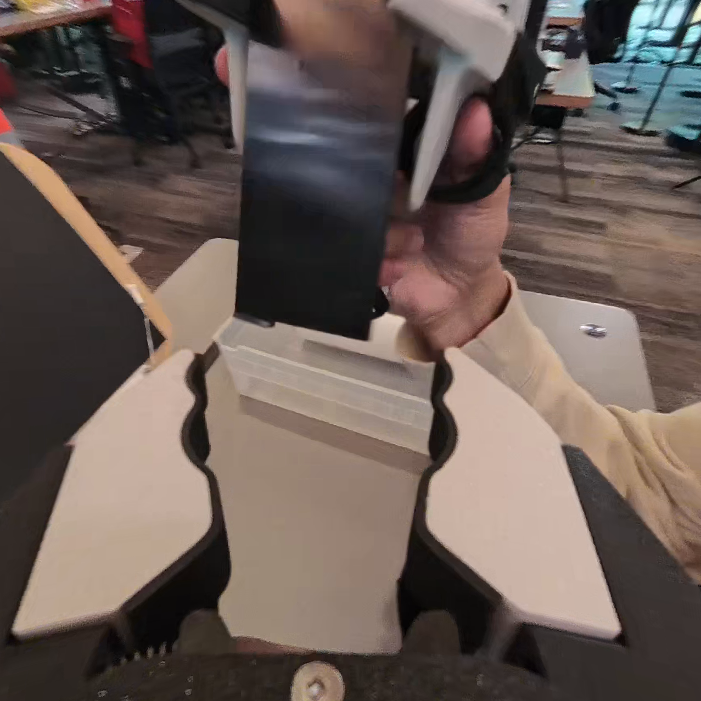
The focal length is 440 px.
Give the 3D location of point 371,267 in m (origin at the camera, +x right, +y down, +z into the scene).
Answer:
(0.006, -0.028, 0.158)

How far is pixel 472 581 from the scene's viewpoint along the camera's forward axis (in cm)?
6.3

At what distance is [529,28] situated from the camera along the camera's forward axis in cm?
22.5

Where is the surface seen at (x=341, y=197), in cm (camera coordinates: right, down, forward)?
(-0.4, -5.1, 15.6)

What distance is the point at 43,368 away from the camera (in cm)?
34.2

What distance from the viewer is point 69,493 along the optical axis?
0.239ft

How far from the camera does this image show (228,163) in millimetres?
2930

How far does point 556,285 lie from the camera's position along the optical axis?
2.024 meters

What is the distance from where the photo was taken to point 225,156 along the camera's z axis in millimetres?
3023

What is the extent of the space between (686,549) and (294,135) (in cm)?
45.0

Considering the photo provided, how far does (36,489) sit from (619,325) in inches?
31.26

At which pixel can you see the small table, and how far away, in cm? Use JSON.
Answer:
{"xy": [584, 330], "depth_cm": 70.1}

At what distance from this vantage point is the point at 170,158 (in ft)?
9.774
